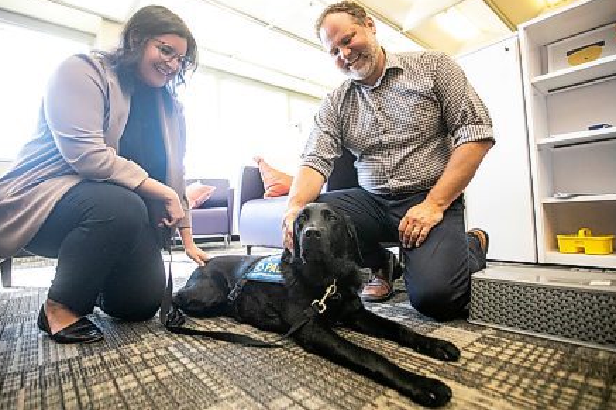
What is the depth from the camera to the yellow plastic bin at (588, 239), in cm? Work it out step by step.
Edges: (556, 239), (613, 242)
Physical size parallel to the image plane ≈ 36.6 cm
Size in pixels = √((613 - 556)² + (242 - 239)²) = 57 px
Focal length ≈ 330 px
Depth = focal length × physical size / size in pixels = 330 × 36.6 / 57 = 211.9 cm
